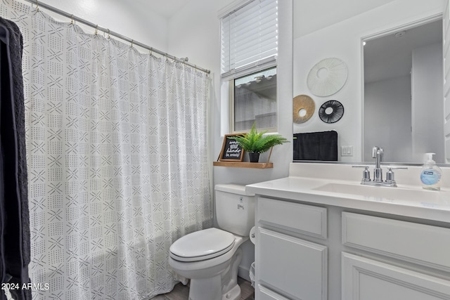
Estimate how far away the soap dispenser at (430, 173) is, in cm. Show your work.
Opposite edges: (433, 152), (429, 189)
Real span ≈ 16.9 cm
Span in pixels = √((433 − 429)² + (189 − 152)²) = 37 px
Focal length ≈ 210 px
Depth = focal length × real span ÷ span in pixels = 210 × 16.9 ÷ 37 = 95.9 cm
